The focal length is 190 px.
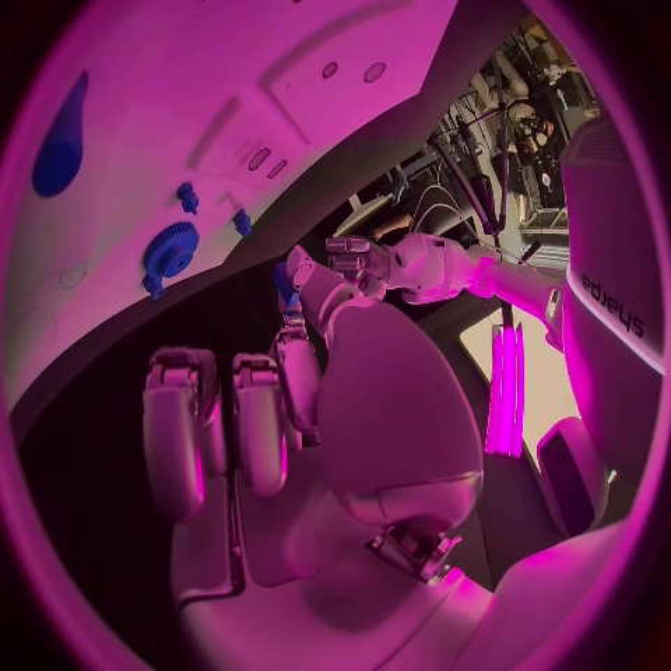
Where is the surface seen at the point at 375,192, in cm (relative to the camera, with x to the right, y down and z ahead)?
(38.4, -98.8, 142.7)

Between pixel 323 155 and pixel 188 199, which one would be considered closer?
pixel 188 199

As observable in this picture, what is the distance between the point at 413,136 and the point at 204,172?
44.7 centimetres

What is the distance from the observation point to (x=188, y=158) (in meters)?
0.08

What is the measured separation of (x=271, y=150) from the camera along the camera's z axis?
133 mm

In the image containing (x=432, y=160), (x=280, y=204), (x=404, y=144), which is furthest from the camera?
(x=432, y=160)

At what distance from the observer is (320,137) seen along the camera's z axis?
15.9cm

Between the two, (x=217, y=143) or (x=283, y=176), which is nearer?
(x=217, y=143)

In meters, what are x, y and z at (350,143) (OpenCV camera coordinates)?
(0.029, -0.229, 0.224)

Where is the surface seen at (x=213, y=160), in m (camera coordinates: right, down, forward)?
(-0.084, -0.099, 0.096)

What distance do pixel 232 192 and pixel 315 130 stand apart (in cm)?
9.7

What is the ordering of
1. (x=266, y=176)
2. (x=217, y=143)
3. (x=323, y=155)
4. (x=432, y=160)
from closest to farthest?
(x=217, y=143)
(x=266, y=176)
(x=323, y=155)
(x=432, y=160)

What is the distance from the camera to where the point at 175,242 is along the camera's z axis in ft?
0.42

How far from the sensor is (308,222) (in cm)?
54.4

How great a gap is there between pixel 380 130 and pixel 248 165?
0.781 ft

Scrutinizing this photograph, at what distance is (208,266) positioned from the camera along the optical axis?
0.889 ft

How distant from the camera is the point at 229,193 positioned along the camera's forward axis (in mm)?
156

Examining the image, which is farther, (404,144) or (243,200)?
(404,144)

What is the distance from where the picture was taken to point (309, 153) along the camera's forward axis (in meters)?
0.19

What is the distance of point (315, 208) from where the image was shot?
1.494ft

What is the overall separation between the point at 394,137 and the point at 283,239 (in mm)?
372

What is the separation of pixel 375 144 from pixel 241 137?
29.1 centimetres

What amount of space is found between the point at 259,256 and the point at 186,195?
1.360 feet
